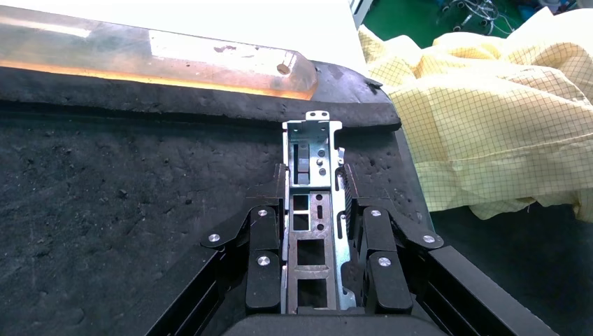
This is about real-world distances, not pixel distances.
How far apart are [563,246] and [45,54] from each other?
0.501 metres

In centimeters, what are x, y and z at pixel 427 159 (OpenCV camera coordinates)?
(12.8, -1.1, 30.2)

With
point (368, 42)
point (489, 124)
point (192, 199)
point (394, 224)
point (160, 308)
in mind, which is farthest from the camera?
point (368, 42)

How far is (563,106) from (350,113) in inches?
8.35

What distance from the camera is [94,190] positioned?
0.485 feet

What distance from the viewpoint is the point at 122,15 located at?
0.202 m

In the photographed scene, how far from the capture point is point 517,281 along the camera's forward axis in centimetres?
31.4

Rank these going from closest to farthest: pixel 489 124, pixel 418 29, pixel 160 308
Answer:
1. pixel 160 308
2. pixel 489 124
3. pixel 418 29

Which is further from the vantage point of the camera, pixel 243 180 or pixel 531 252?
pixel 531 252

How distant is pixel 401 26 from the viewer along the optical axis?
6.385ft

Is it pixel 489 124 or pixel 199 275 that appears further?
pixel 489 124

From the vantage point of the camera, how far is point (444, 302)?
0.085 metres

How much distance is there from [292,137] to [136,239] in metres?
0.091

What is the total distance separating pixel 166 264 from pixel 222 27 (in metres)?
0.172

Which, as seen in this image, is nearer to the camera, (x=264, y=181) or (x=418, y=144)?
(x=264, y=181)

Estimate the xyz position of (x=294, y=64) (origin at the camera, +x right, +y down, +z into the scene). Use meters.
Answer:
(-0.003, -0.081, 0.230)

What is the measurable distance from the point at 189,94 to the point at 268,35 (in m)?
0.094

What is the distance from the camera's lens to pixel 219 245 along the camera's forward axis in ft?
0.306

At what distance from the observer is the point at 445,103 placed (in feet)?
0.938

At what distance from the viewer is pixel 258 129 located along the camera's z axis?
19.4cm

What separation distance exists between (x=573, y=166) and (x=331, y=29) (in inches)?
9.88

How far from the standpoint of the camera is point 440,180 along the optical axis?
0.302 metres

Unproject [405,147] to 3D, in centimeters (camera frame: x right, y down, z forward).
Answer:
(8.0, -1.8, 22.8)
